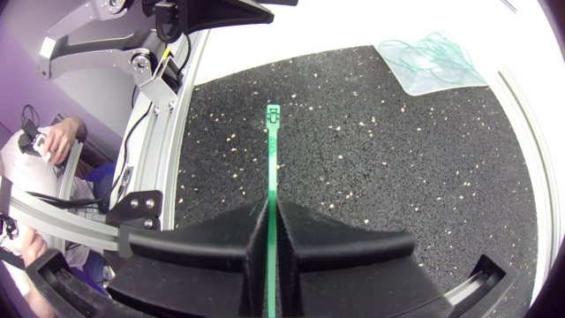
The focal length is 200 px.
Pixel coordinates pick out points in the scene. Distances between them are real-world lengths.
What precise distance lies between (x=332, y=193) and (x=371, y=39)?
1.046ft

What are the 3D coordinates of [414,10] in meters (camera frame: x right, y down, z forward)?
(0.400, -0.397, 0.360)

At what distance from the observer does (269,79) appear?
32.1 centimetres

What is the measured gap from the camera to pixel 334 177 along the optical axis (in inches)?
8.69

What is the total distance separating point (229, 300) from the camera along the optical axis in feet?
0.096

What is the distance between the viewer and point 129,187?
31.6 centimetres

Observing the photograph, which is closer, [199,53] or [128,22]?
[199,53]

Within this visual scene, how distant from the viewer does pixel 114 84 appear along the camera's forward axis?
3.484ft

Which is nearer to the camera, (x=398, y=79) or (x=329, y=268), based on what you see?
(x=329, y=268)

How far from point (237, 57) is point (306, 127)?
0.241m

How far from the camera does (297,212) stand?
0.240 ft

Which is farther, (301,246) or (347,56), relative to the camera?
(347,56)

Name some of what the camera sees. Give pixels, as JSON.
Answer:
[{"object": "tie", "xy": [272, 150]}]

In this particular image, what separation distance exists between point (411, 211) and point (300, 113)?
0.192 m

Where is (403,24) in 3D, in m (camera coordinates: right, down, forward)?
(0.307, -0.297, 0.335)

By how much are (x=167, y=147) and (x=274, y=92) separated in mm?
190

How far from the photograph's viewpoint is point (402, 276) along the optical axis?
3.1 cm

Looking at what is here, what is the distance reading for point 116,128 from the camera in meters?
1.113
